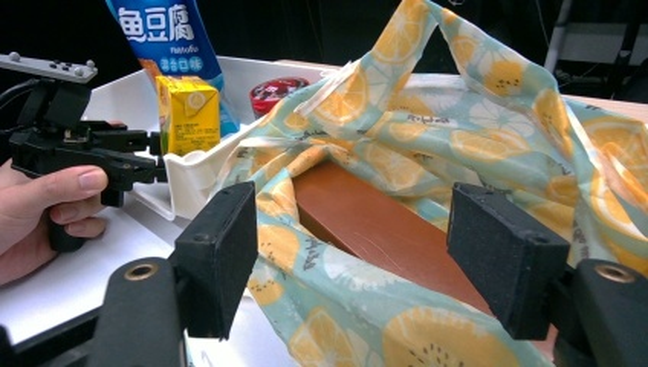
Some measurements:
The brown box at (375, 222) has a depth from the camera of 20.9 cm.
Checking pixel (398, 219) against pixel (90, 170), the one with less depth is pixel (398, 219).
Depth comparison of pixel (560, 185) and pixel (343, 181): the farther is pixel (343, 181).
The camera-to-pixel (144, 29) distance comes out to 38.9 cm.
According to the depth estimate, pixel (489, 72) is 17.7 cm from the camera.
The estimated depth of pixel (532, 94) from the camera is 16.5 cm.
